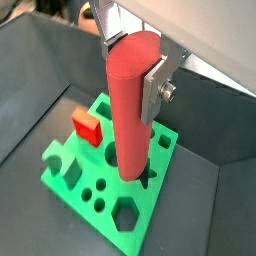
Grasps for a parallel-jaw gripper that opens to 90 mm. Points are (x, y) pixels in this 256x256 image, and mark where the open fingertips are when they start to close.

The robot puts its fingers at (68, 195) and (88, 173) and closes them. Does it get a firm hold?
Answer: No

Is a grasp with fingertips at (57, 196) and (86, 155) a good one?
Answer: Yes

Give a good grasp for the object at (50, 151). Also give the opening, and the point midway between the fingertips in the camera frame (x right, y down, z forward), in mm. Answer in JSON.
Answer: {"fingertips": [[44, 163], [83, 171]], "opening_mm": 88, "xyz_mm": [-126, 61, 319]}

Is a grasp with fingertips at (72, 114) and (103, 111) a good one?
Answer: No

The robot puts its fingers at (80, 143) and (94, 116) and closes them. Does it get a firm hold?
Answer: Yes

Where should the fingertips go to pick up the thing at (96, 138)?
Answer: [[78, 144], [99, 117]]

